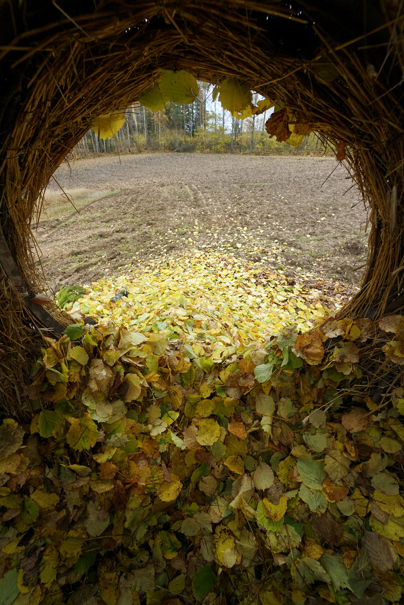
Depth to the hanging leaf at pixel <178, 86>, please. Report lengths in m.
0.701 meters, roughly.
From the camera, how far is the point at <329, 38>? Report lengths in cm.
Its depth is about 58.1 centimeters.
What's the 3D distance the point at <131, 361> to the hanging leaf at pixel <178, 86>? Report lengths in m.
They're about 0.644 meters apart.
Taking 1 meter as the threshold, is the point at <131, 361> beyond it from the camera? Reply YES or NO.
NO
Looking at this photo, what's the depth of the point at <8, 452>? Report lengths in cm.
Its depth is about 71.2 centimeters.
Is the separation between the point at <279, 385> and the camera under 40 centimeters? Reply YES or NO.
NO
